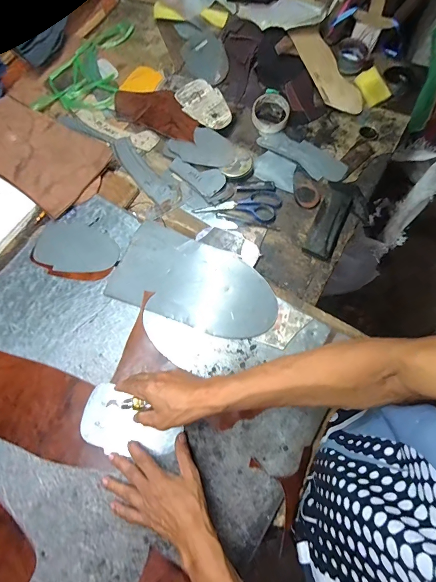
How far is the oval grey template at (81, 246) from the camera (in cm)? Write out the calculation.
Opposite edges: (32, 248), (120, 252)
Physical size parallel to the image plane ≈ 17.2 cm
Apparent size = √((120 - 32)² + (252 - 248)²) = 88 px
Focal length ≈ 310 px
Depth = focal length × physical size / apparent size = 310 × 17.2 / 88 = 60.6 cm
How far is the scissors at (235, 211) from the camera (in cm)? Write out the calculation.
Opposite edges: (194, 210), (275, 219)
Physical size parallel to the image plane ≈ 16.9 cm
Apparent size = √((275 - 194)² + (219 - 210)²) = 81 px
Depth = focal length × physical size / apparent size = 310 × 16.9 / 81 = 64.7 cm
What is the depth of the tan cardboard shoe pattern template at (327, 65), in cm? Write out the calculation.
Opposite edges: (297, 29), (354, 115)
Physical size parallel to the image plane ≈ 24.8 cm
Apparent size = √((354 - 297)² + (115 - 29)²) = 103 px
Depth = focal length × physical size / apparent size = 310 × 24.8 / 103 = 74.6 cm
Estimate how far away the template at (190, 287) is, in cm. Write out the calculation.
Opposite edges: (122, 257), (278, 315)
Physical size parallel to the image plane ≈ 30.6 cm
Apparent size = √((278 - 122)² + (315 - 257)²) = 166 px
Depth = focal length × physical size / apparent size = 310 × 30.6 / 166 = 57.1 cm
